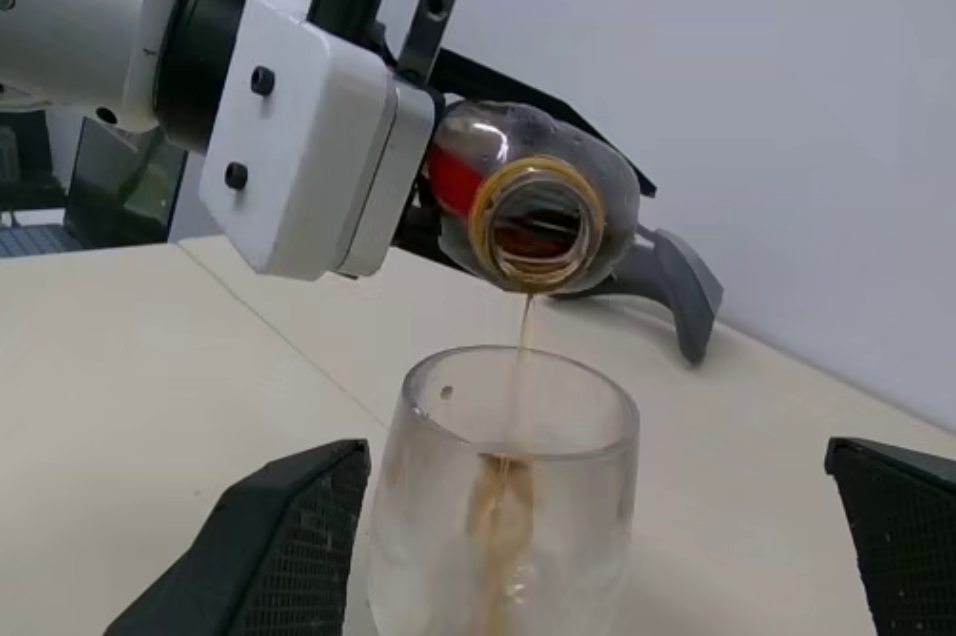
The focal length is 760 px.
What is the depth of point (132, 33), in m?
0.177
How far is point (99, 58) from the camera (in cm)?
17.9
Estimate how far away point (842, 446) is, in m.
0.098
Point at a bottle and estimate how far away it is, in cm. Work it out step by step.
Position in the image: (536, 198)
Endpoints: (487, 278), (565, 122)
Size in the image = √((565 - 487)² + (278 - 122)²) = 174 px
True size ≈ 3.8 cm
Distance = focal length · true size / size in the image = 760 · 3.8 / 174 = 16.6 cm
